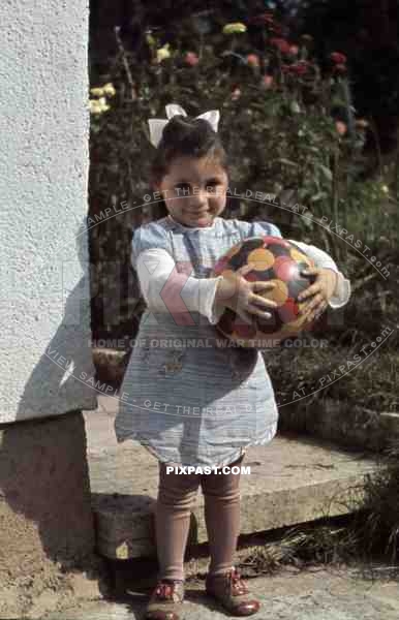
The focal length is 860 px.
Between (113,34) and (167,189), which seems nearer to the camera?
(167,189)

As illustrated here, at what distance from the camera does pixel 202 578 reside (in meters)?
2.76

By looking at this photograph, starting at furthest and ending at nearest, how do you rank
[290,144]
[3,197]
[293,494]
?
1. [290,144]
2. [293,494]
3. [3,197]

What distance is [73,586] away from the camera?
255 cm

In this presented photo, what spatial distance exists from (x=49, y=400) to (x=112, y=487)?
51 cm

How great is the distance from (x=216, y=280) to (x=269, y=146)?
8.43ft

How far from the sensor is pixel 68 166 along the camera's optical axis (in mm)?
2469

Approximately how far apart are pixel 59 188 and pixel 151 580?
1.26 metres

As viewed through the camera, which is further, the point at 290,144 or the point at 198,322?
the point at 290,144

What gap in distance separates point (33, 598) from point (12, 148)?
1.28m

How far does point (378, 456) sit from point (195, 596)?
1049 millimetres

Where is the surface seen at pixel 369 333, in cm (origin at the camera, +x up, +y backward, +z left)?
(-11, -420, -83)

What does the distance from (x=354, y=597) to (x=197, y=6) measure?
19.1 feet

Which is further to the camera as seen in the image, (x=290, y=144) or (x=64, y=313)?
(x=290, y=144)

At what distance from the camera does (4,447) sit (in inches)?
96.4

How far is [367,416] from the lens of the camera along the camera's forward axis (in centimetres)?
344

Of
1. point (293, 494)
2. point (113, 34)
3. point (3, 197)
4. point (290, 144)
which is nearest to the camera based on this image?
point (3, 197)

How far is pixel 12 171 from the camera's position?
236cm

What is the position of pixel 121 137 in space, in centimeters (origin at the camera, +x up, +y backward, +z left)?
(95, -471, 43)

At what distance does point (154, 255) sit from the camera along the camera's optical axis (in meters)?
2.46

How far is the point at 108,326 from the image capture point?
4.63 m

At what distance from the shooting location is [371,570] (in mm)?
2848

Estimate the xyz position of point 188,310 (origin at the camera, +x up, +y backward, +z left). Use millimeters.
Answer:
(-1, -2391, 30)
